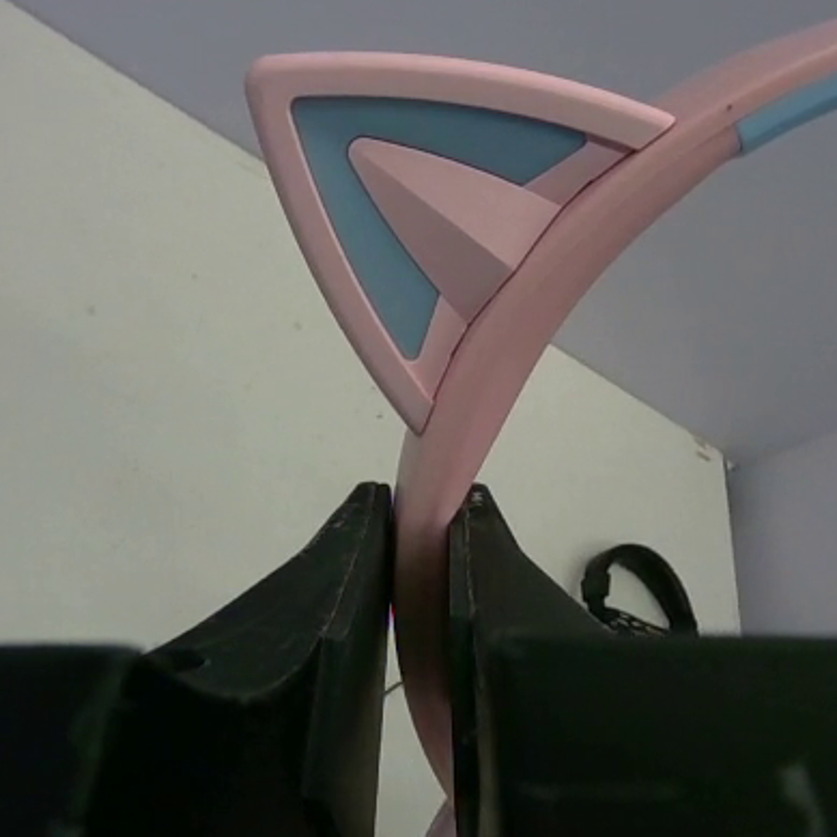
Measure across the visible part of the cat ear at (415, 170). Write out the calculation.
True size ≈ 4.0 cm
Opposite edges: (279, 58), (522, 258)
Size in the image = √((522 - 279)² + (258 - 58)²) = 315 px
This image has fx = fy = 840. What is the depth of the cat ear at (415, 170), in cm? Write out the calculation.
Distance from the camera = focal length × true size / size in the image = 840 × 4.0 / 315 = 10.7 cm
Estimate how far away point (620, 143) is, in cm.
10.5
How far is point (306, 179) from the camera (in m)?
0.109
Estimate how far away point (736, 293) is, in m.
0.893
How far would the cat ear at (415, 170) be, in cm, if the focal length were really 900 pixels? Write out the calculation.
Distance from the camera = focal length × true size / size in the image = 900 × 4.0 / 315 = 11.4 cm
